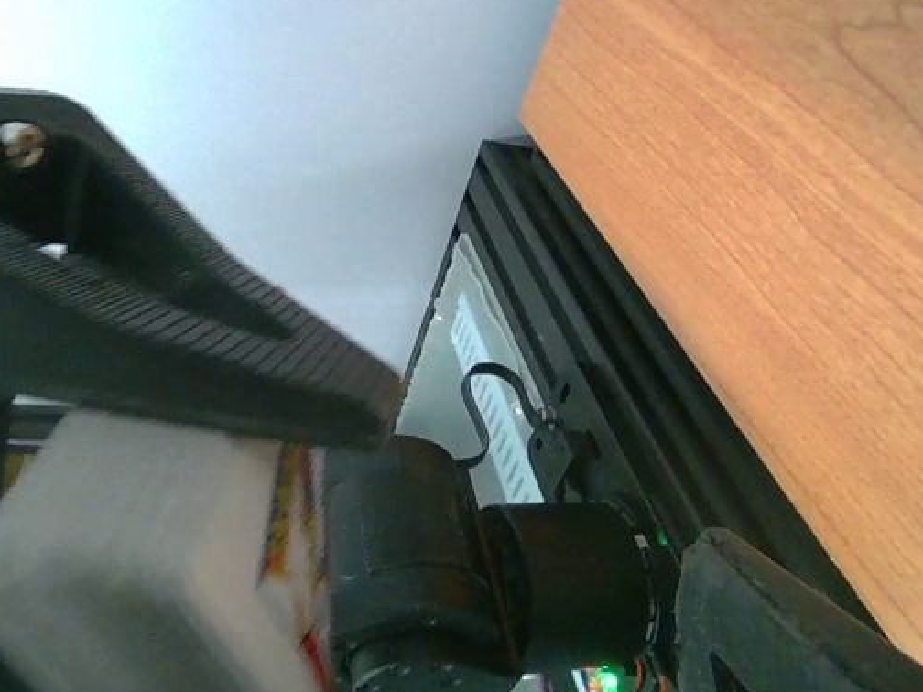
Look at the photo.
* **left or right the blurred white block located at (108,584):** left
